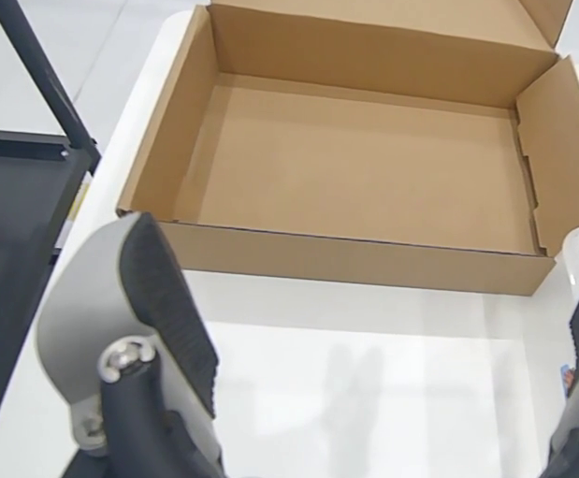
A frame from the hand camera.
1. Is point (304,299) nearer the camera than point (120,435), or is it the reverse? Tell me briefly.
Point (120,435), it seems.
2. Need depth of point (32,370) from the camera. Use m. Tell me briefly.
About 0.297 m from the camera.
3. Estimate the camera's range to point (1,356). Use m. Tell me briefly.
0.487 m from the camera.
4. What's the z-distance of point (212,2) from the camera, in m? Tell me briefly.
Maybe 0.379 m.
5. what is distance between point (460,421) and point (1,356)
Use m. Tell me briefly.
I get 0.452 m.
